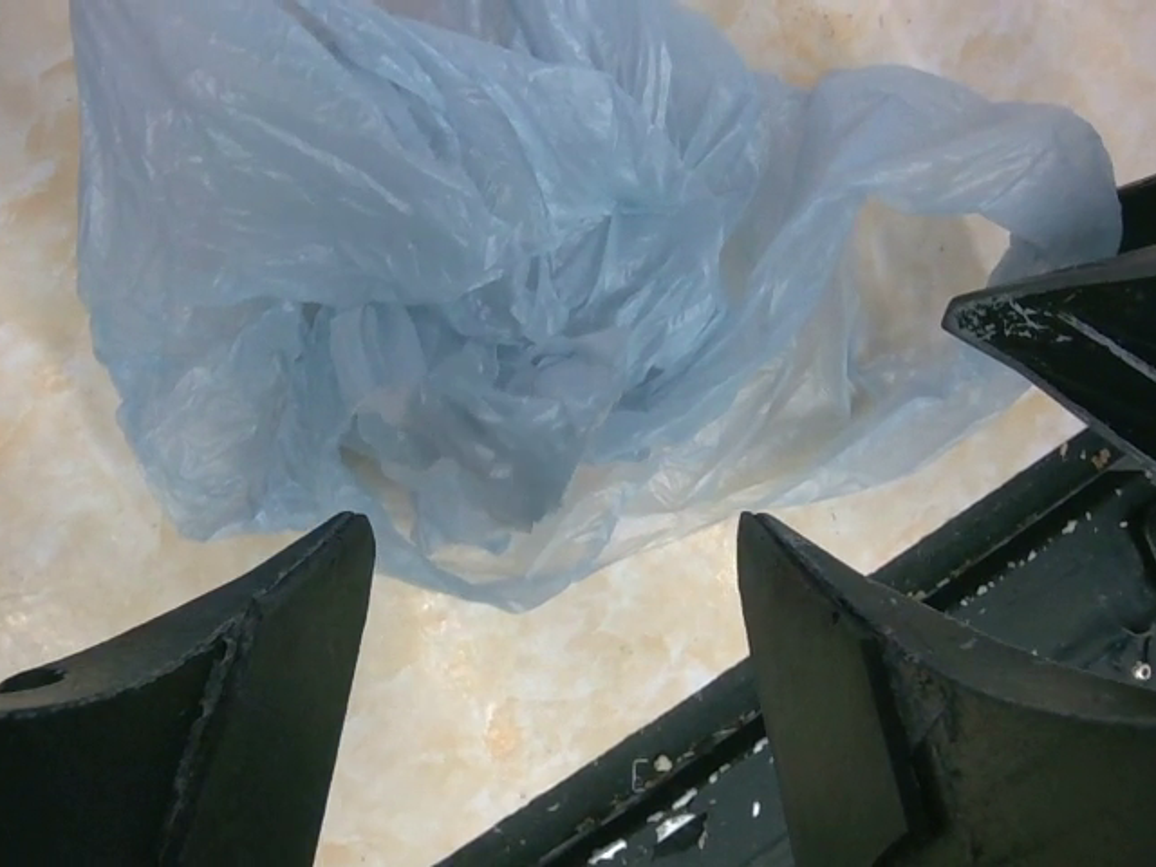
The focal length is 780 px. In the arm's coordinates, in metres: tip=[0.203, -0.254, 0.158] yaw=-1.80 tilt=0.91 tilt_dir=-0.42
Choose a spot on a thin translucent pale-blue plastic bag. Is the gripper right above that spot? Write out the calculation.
Thin translucent pale-blue plastic bag: at (484, 315)
Going straight down, the gripper lands at: (470, 498)
Gap right in the image ≈ 0.002 m
Gap up in the image ≈ 0.058 m
Image right, in the arm's axes = (cos(yaw), sin(yaw)) = (cos(-1.80), sin(-1.80)) = (-0.227, -0.974)
Image up, in the arm's axes = (-sin(yaw), cos(yaw)) = (0.974, -0.227)
Move = gap right × image right + gap up × image up = 0.002 × (-0.227, -0.974) + 0.058 × (0.974, -0.227) = (0.056, -0.015) m
Goal = tip + move = (0.203, -0.254) + (0.056, -0.015) = (0.259, -0.269) m
Length of the move = √(0.056² + (-0.015)²) = 0.058 m
Lined up (within 0.02 m)? 0.058 ≥ 0.02, so no
